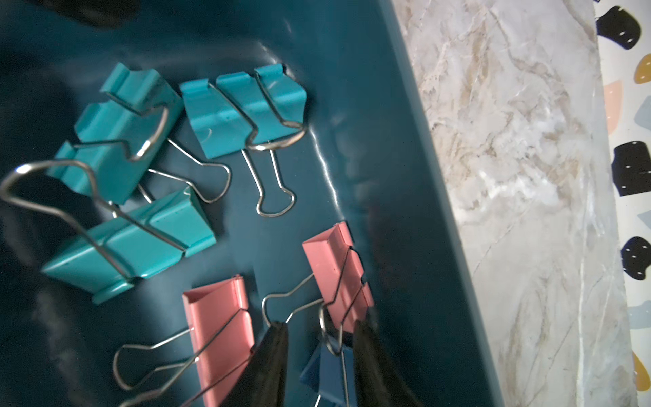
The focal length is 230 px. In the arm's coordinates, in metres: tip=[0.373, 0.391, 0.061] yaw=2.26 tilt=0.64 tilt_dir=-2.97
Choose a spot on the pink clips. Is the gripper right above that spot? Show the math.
Pink clips: pixel (338, 271)
Spot straight below the gripper: (300, 303)
Error right in the picture ≈ 0.017 m
Error up in the picture ≈ 0.019 m
Picture right, in the arm's axes = (cos(yaw), sin(yaw)) = (cos(2.26), sin(2.26)) = (-0.636, 0.772)
Picture up, in the arm's axes = (-sin(yaw), cos(yaw)) = (-0.772, -0.636)
Move = error right * picture right + error up * picture up = 0.017 * (-0.636, 0.772) + 0.019 * (-0.772, -0.636) = (-0.025, 0.001) m
Goal = tip + move = (0.373, 0.391) + (-0.025, 0.001) = (0.348, 0.392) m
Distance to move = sqrt((-0.025)^2 + 0.001^2) = 0.025 m
Lined up (within 0.02 m)? 0.025 >= 0.02, so no
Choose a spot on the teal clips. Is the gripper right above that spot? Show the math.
Teal clips: pixel (123, 141)
Spot straight below the gripper: (300, 303)
Error right in the picture ≈ -0.078 m
Error up in the picture ≈ 0.071 m
Picture right, in the arm's axes = (cos(yaw), sin(yaw)) = (cos(2.26), sin(2.26)) = (-0.636, 0.772)
Picture up, in the arm's axes = (-sin(yaw), cos(yaw)) = (-0.772, -0.636)
Move = error right * picture right + error up * picture up = -0.078 * (-0.636, 0.772) + 0.071 * (-0.772, -0.636) = (-0.005, -0.105) m
Goal = tip + move = (0.373, 0.391) + (-0.005, -0.105) = (0.368, 0.286) m
Distance to move = sqrt((-0.005)^2 + (-0.105)^2) = 0.105 m
Lined up (within 0.02 m)? 0.105 >= 0.02, so no
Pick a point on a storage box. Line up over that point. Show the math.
Storage box: pixel (404, 176)
Spot straight below the gripper: (300, 303)
Error right in the picture ≈ 0.028 m
Error up in the picture ≈ 0.060 m
Picture right, in the arm's axes = (cos(yaw), sin(yaw)) = (cos(2.26), sin(2.26)) = (-0.636, 0.772)
Picture up, in the arm's axes = (-sin(yaw), cos(yaw)) = (-0.772, -0.636)
Move = error right * picture right + error up * picture up = 0.028 * (-0.636, 0.772) + 0.060 * (-0.772, -0.636) = (-0.064, -0.017) m
Goal = tip + move = (0.373, 0.391) + (-0.064, -0.017) = (0.309, 0.374) m
Distance to move = sqrt((-0.064)^2 + (-0.017)^2) = 0.066 m
Lined up before moving (within 0.02 m)? 0.066 >= 0.02, so no
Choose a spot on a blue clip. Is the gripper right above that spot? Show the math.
Blue clip: pixel (328, 374)
Spot straight below the gripper: (300, 303)
Error right in the picture ≈ 0.012 m
Error up in the picture ≈ -0.032 m
Picture right, in the arm's axes = (cos(yaw), sin(yaw)) = (cos(2.26), sin(2.26)) = (-0.636, 0.772)
Picture up, in the arm's axes = (-sin(yaw), cos(yaw)) = (-0.772, -0.636)
Move = error right * picture right + error up * picture up = 0.012 * (-0.636, 0.772) + (-0.032) * (-0.772, -0.636) = (0.017, 0.030) m
Goal = tip + move = (0.373, 0.391) + (0.017, 0.030) = (0.390, 0.421) m
Distance to move = sqrt(0.017^2 + 0.030^2) = 0.034 m
Lined up (within 0.02 m)? 0.034 >= 0.02, so no
